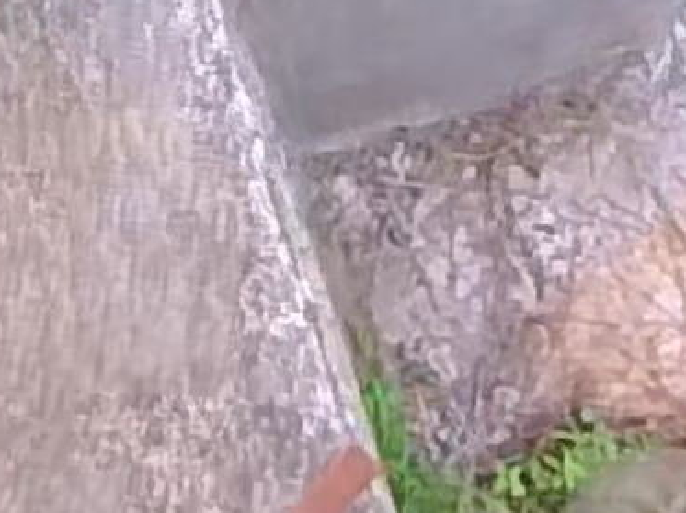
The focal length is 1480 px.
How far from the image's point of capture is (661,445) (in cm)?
128.2

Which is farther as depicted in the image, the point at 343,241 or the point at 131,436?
the point at 343,241

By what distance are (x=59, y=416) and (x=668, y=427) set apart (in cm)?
72.7

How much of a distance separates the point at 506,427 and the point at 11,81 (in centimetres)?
68.6

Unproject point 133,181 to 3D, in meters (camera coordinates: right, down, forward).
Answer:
(-0.100, -0.036, 0.709)

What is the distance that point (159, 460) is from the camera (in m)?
0.69

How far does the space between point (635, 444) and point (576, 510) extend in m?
0.08

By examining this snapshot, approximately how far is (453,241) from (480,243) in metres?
0.03

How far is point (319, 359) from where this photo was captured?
69.3 centimetres

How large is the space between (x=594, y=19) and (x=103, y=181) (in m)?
0.65

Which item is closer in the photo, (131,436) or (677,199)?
(131,436)

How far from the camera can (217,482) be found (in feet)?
2.26

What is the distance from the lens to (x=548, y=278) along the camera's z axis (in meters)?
1.31

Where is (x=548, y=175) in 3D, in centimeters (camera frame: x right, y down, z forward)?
(18.4, -7.3, 131.8)

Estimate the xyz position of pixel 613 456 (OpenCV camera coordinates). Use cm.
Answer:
(22.9, 16.9, 127.1)

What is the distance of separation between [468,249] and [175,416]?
64.4 centimetres

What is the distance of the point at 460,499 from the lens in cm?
123.7

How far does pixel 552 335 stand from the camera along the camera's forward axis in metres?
1.30

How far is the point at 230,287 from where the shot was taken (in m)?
0.70

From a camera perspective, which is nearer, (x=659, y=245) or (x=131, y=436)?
(x=131, y=436)

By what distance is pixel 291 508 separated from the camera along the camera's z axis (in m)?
0.69
